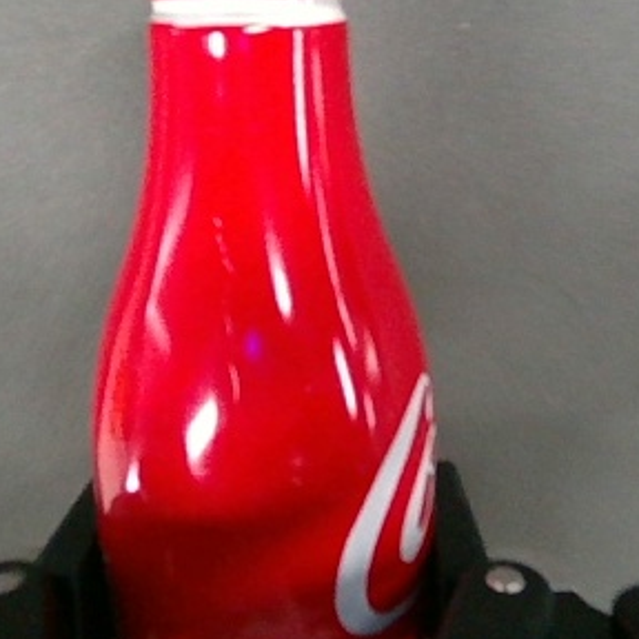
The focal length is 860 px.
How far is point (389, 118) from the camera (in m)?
0.18
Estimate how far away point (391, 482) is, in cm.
12.0
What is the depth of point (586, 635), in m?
0.10
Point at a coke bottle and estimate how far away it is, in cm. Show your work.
Pixel: (262, 407)
Edges: (116, 295), (404, 295)
Span in the image = 404 - 116 = 288 px
Real span ≈ 4.1 cm
Distance from the camera = focal length * real span / span in the image = 860 * 4.1 / 288 = 12.2 cm
